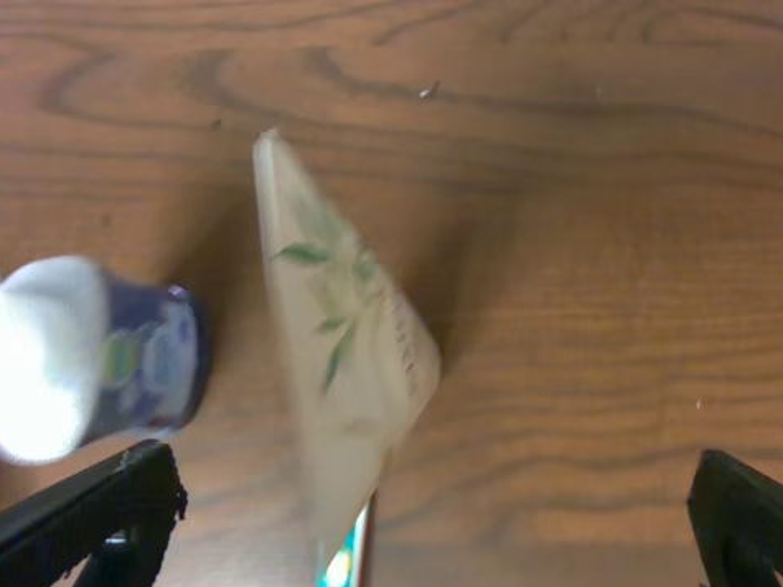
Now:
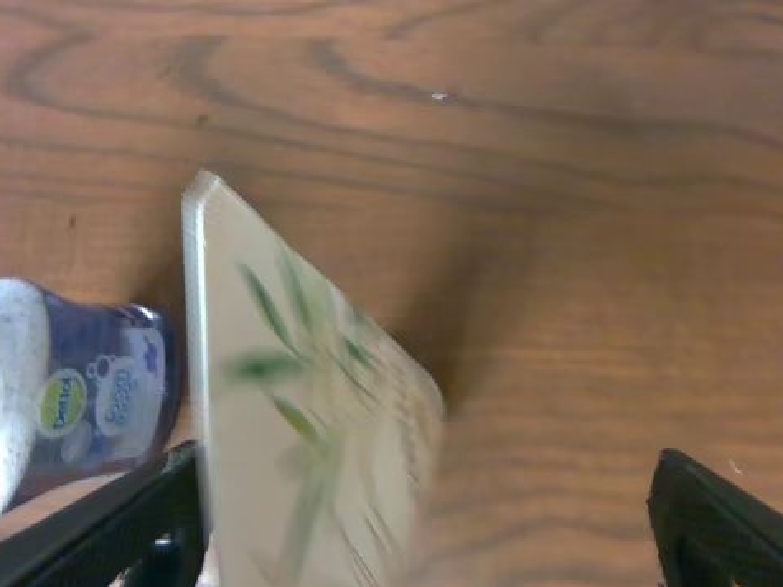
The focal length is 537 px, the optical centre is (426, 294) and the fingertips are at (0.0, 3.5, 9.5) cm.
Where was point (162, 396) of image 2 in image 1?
[194, 364]
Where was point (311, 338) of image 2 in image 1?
[333, 244]
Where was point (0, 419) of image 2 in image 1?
[75, 368]
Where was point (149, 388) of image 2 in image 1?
[183, 356]
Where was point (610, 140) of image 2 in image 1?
[576, 125]
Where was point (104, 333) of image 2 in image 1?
[149, 302]
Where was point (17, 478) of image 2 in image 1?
[88, 419]
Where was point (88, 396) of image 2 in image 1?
[137, 356]
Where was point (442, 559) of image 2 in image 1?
[445, 495]
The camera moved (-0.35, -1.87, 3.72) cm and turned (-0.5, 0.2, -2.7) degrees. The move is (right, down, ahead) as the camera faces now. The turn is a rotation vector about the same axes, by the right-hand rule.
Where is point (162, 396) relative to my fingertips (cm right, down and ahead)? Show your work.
Match in image 1: (194, 364)
Lens distortion: small
Corrected for the turn = (194, 364) rotated by (0.5, -0.2, 2.7) degrees = (189, 348)
Disparity in y = 348 - 396 = -48 px
Pixels from centre = 348 - 294 = 54 px
Depth = (focal length × move down - pixels from centre × move ahead) / disparity = (537 × (-1.87) - 54 × 3.72) / (-48) = (-1004.19 - 200.88) / (-48) = -1205.07 / (-48) = 25.1 cm
Right of the camera = (x - centre x) × depth / focal length = (162 - 426) × 25.1 / 537 = -12.3 cm
Down from the camera = (y - centre y) × depth / focal length = (396 - 294) × 25.1 / 537 = 4.8 cm
From the fingertips = (right, down, depth) - fingertips = (-12.3, 4.8, 25.1) - (0.0, 3.5, 9.5) = (-12.3, 1.3, 15.6) cm
Is that point where the fingertips would close? no
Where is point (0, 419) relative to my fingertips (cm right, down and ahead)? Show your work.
Match in image 1: (75, 368)
Lens distortion: small
Corrected for the turn = (75, 368) rotated by (0.5, -0.2, 2.7) degrees = (70, 347)
Disparity in y = 347 - 419 = -72 px
Pixels from centre = 347 - 294 = 53 px
Depth = (focal length × move down - pixels from centre × move ahead) / disparity = (537 × (-1.87) - 53 × 3.72) / (-72) = (-1004.19 - 197.16) / (-72) = -1201.35 / (-72) = 16.7 cm
Right of the camera ≈ -13.4 cm
Down from the camera ≈ 4.0 cm
From the fingertips = (right, down, depth) - fingertips = (-13.4, 4.0, 16.7) - (0.0, 3.5, 9.5) = (-13.4, 0.5, 7.2) cm
Is that point where the fingertips would close? no
